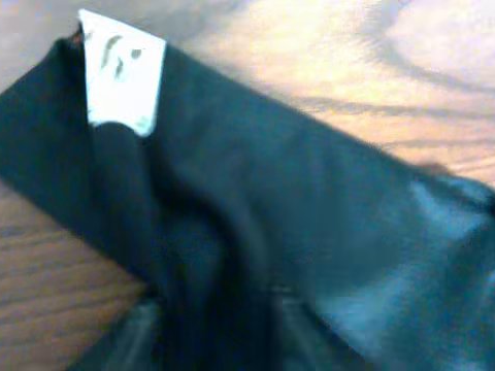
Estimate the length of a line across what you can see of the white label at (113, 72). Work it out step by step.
True size: about 2.3 cm
Edges: (86, 69), (160, 79)
Size in pixels = sqrt((160 - 86)^2 + (79 - 69)^2) = 75 px
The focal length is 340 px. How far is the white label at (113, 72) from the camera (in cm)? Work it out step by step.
Depth = focal length * true size / size in pixels = 340 * 2.3 / 75 = 10.4 cm
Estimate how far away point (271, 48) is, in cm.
13.0
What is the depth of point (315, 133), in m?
0.12
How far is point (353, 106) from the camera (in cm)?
13.5
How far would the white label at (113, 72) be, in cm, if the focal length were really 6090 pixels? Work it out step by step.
Depth = focal length * true size / size in pixels = 6090 * 2.3 / 75 = 186.8 cm
